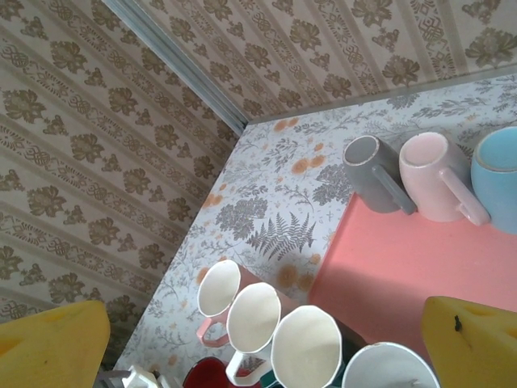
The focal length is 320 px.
- Of the two sideways gaps around the pink tray at (392, 260), is the gap to the left border the larger one?
= yes
- If the light blue mug at (494, 159) and the grey mug at (370, 161) exchange spots in this image, where does the grey mug at (370, 161) sit relative to the light blue mug at (494, 159), right or left?
= right
- To grab the light pink mug at (435, 167), should the gripper head right or left in the camera's view?
= right
- Would an arrow drawn from the gripper pointing toward the light pink mug at (435, 167) aim to the left or right?
= right
- For the grey mug at (370, 161) to be kept by the crop, which half of the frame should be trimmed off, left or right?
= left
